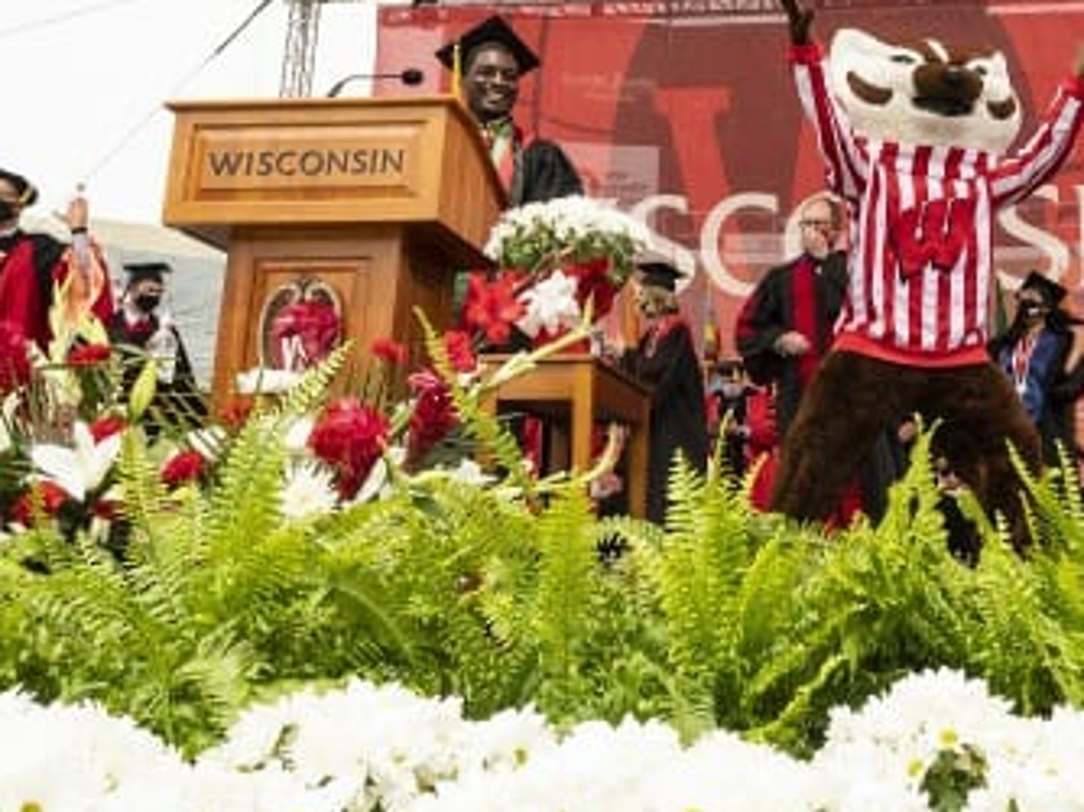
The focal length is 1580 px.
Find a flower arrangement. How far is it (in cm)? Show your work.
Position in the image: (553, 267)
Edges: (465, 319), (631, 219)
Size in the image = √((631 - 465)² + (319 - 219)²) = 194 px
Physical size ≈ 55.0 cm
Distance from the camera = focal length · physical size / size in the image = 1580 · 55.0 / 194 = 447.9 cm
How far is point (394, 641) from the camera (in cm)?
213.7
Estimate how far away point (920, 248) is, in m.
3.80
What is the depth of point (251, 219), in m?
3.28
